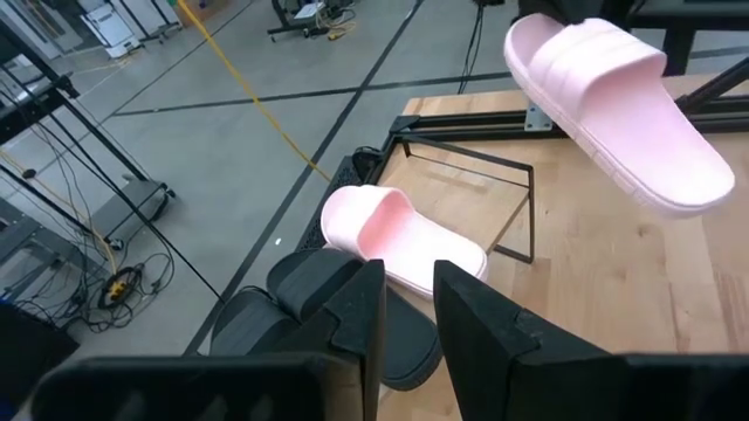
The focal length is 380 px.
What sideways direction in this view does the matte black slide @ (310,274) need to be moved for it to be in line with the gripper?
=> right
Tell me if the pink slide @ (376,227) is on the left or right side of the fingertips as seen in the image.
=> left
